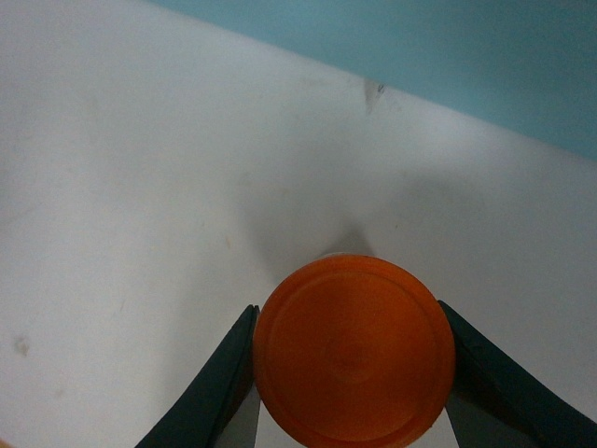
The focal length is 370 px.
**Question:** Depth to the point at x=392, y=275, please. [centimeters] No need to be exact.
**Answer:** about 8 cm

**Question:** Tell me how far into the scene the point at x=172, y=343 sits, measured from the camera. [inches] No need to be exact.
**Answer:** about 7 in

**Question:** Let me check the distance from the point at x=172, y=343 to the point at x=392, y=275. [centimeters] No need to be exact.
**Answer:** about 12 cm

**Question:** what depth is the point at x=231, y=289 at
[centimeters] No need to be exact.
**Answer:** about 16 cm

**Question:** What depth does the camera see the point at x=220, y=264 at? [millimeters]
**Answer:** about 166 mm

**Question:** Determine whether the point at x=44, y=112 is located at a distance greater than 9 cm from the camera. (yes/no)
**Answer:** yes

